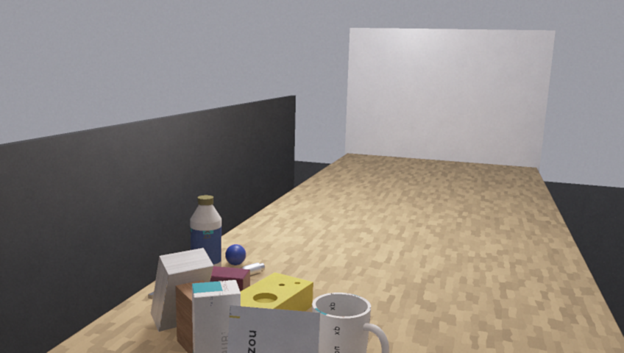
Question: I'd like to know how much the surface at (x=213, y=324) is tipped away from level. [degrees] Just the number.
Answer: 90

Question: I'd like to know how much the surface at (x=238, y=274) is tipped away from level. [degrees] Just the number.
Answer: 1

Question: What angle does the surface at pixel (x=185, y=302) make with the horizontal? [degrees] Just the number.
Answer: 90

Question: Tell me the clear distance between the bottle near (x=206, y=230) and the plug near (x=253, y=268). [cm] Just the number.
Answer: 6

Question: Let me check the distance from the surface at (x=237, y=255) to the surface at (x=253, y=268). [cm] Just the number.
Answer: 6

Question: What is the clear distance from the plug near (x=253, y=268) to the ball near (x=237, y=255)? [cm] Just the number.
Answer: 3

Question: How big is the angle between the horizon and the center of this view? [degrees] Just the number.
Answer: 12

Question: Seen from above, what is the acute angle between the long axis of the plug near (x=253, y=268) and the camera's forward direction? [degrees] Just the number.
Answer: 47

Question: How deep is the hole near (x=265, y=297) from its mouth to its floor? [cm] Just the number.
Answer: 1

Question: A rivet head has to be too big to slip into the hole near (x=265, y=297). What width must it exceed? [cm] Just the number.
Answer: 4

